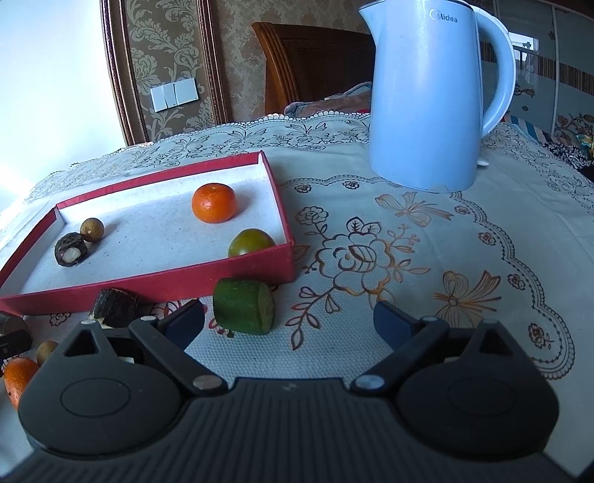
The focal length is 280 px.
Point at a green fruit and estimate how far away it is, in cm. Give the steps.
Location: (250, 242)
Edges: (230, 246), (269, 236)
Size in pixels = sqrt((269 - 230)^2 + (246 - 236)^2) = 40 px
True size ≈ 2.8 cm
Distance from the camera = focal length * true size / size in pixels = 280 * 2.8 / 40 = 19.6 cm
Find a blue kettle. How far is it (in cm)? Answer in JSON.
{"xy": [426, 97], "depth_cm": 23.8}
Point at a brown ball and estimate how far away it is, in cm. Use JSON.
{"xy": [91, 229], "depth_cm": 24.9}
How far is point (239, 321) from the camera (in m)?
0.147
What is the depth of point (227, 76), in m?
1.001
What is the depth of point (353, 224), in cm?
24.4
